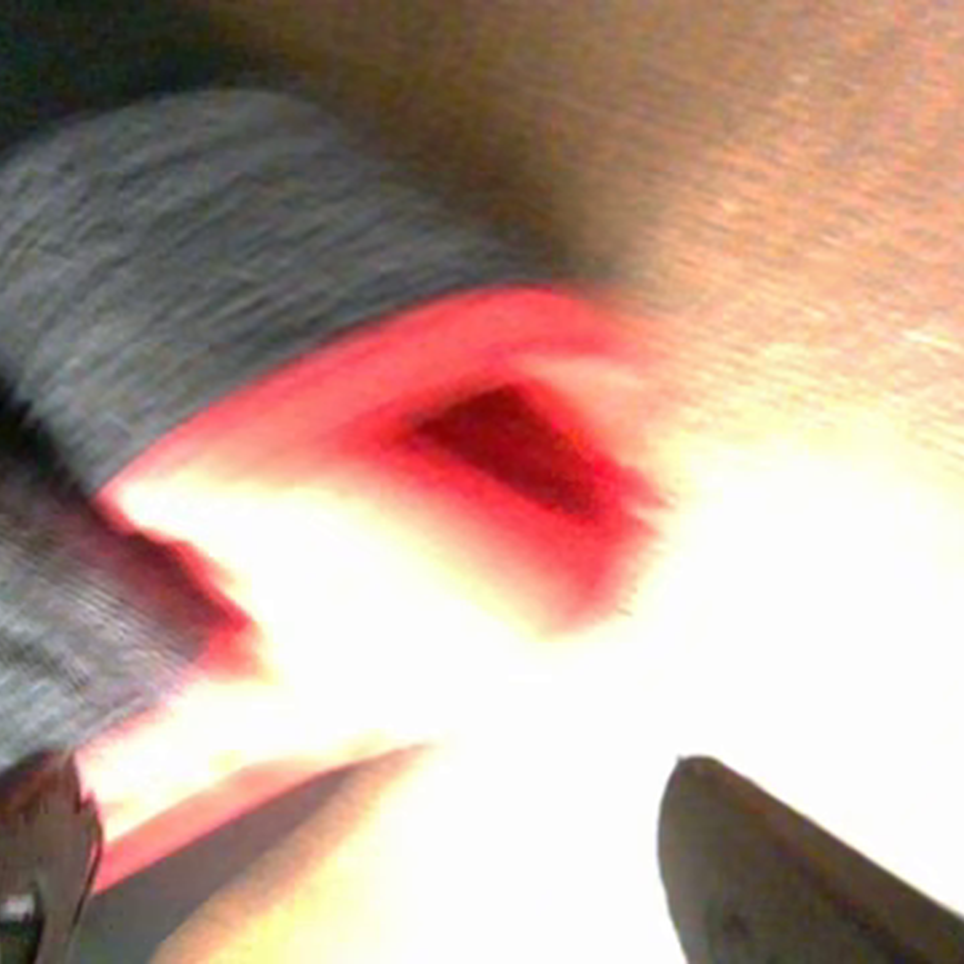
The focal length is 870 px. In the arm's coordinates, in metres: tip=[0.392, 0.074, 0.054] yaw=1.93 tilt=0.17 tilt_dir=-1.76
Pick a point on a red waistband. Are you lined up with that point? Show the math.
Red waistband: at (520, 464)
Where the gripper would land: (407, 632)
Gap right in the picture ≈ 0.015 m
Gap up in the picture ≈ 0.024 m
Picture right, in the arm's axes = (cos(yaw), sin(yaw)) = (cos(1.93), sin(1.93)) = (-0.352, 0.936)
Picture up, in the arm's axes = (-sin(yaw), cos(yaw)) = (-0.936, -0.352)
Move = gap right · picture right + gap up · picture up = 0.015 · (-0.352, 0.936) + 0.024 · (-0.936, -0.352) = (-0.028, 0.006) m
Goal = tip + move = (0.392, 0.074) + (-0.028, 0.006) = (0.364, 0.080) m
Length of the move = √((-0.028)² + 0.006²) = 0.029 m
Lined up (within 0.02 m)? 0.029 ≥ 0.02, so no
